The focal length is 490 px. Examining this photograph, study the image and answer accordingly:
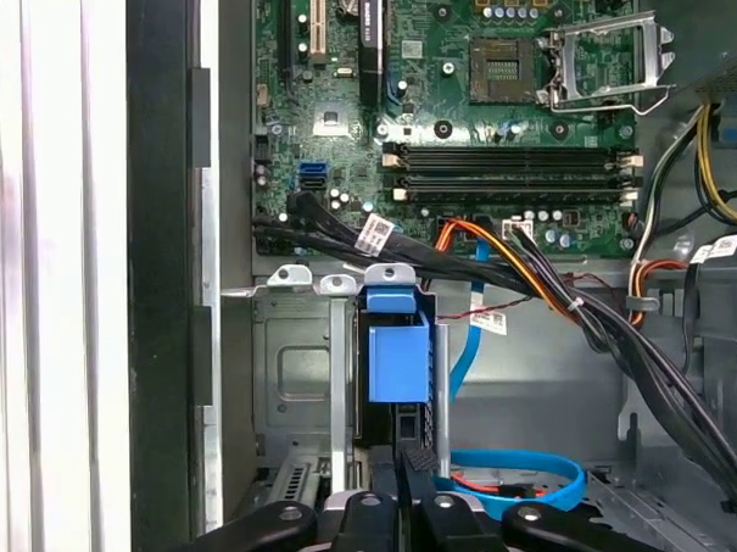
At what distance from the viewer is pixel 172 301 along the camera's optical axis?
5.81 inches

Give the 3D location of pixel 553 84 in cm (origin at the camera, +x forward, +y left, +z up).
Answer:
(30.4, -11.7, 12.1)

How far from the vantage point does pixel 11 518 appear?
0.319 metres

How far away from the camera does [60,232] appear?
322 millimetres

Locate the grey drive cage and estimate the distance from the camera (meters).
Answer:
[294, 351], 0.318 meters

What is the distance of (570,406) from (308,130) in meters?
0.250

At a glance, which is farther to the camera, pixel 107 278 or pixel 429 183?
pixel 107 278

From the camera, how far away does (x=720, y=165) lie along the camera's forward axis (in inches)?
12.63

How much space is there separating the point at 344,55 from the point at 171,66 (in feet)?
0.591

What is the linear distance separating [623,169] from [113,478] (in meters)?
0.389

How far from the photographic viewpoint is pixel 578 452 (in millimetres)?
323

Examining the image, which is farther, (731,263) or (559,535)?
(731,263)

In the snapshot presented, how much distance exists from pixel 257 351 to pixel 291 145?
134 millimetres

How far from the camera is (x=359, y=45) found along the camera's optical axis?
241mm

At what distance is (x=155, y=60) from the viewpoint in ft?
0.485

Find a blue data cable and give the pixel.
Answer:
(519, 466)

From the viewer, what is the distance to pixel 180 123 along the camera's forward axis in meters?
0.148

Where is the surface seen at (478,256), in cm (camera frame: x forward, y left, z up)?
(26.9, -6.1, 1.1)

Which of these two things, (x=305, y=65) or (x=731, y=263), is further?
(x=305, y=65)

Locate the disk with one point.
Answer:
(397, 351)

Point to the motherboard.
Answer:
(470, 106)
